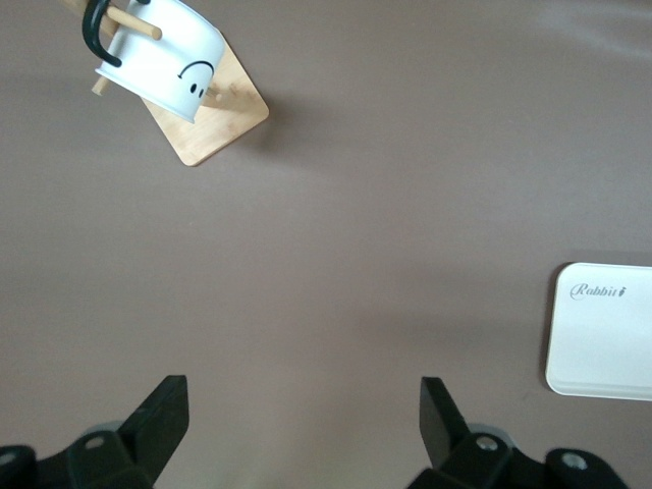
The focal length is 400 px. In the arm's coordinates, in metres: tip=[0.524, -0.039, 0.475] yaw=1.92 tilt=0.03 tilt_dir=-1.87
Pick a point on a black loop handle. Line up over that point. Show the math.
Black loop handle: at (92, 19)
Going straight down, the gripper lands at: (329, 266)
Gap right in the picture ≈ -0.175 m
Gap up in the picture ≈ 0.234 m
Picture right, in the arm's axes = (cos(yaw), sin(yaw)) = (cos(1.92), sin(1.92)) = (-0.342, 0.940)
Picture up, in the arm's axes = (-sin(yaw), cos(yaw)) = (-0.940, -0.342)
Move = gap right × picture right + gap up × picture up = -0.175 × (-0.342, 0.940) + 0.234 × (-0.940, -0.342) = (-0.160, -0.245) m
New position = tip + move = (0.524, -0.039) + (-0.160, -0.245) = (0.364, -0.284) m
Distance to move = √((-0.160)² + (-0.245)²) = 0.293 m
Lined up before moving (within 0.02 m)? 0.293 ≥ 0.02, so no
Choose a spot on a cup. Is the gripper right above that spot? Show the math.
Cup: at (168, 70)
Going straight down, the gripper lands at: (329, 266)
Gap right in the picture ≈ -0.133 m
Gap up in the picture ≈ 0.208 m
Picture right, in the arm's axes = (cos(yaw), sin(yaw)) = (cos(1.92), sin(1.92)) = (-0.342, 0.940)
Picture up, in the arm's axes = (-sin(yaw), cos(yaw)) = (-0.940, -0.342)
Move = gap right × picture right + gap up × picture up = -0.133 × (-0.342, 0.940) + 0.208 × (-0.940, -0.342) = (-0.150, -0.196) m
New position = tip + move = (0.524, -0.039) + (-0.150, -0.196) = (0.374, -0.235) m
Distance to move = √((-0.150)² + (-0.196)²) = 0.247 m
Lined up (within 0.02 m)? 0.247 ≥ 0.02, so no
